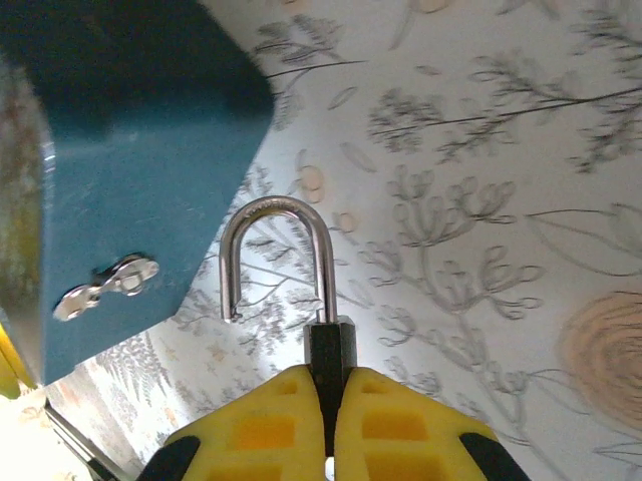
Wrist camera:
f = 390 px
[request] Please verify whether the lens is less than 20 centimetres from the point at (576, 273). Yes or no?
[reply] yes
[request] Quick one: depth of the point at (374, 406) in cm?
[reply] 7.2
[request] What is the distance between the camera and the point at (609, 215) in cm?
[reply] 8.7
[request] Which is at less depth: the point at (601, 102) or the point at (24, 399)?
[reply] point at (601, 102)
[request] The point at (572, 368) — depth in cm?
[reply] 10.2
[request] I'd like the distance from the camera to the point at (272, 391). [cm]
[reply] 7.8
